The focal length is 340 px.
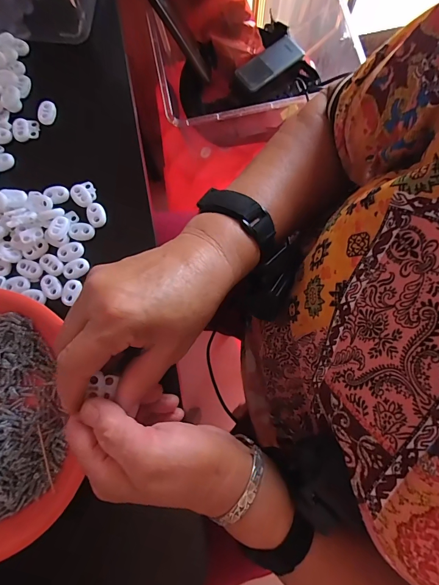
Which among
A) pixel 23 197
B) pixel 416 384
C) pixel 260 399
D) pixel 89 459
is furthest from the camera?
pixel 260 399

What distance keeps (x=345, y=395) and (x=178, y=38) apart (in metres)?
0.611

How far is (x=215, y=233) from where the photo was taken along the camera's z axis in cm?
24.4

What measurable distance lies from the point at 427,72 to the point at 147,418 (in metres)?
0.277

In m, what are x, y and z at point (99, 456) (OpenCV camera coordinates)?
(-0.071, 0.097, 0.202)

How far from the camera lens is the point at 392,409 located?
0.185 meters

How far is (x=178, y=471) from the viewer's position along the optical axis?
0.620 ft

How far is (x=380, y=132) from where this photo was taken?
9.10 inches

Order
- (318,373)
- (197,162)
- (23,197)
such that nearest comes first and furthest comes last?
1. (318,373)
2. (23,197)
3. (197,162)

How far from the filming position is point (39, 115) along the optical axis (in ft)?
1.044

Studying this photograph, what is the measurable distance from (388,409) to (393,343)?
0.120 ft

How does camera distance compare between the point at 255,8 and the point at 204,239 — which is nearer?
the point at 204,239

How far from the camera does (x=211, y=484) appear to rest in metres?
0.198

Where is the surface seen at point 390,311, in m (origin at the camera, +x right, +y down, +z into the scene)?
(0.093, 0.010, 0.186)

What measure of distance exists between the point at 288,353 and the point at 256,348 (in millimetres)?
92

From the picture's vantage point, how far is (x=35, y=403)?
0.904 feet

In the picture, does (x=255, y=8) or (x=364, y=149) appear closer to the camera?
(x=364, y=149)

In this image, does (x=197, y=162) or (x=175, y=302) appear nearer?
(x=175, y=302)

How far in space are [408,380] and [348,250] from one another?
0.081 metres

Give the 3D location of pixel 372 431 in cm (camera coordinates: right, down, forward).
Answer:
(8.7, 7.9, 19.3)

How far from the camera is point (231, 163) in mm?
627

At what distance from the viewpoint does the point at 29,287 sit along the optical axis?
0.292 meters

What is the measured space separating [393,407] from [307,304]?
3.38 inches
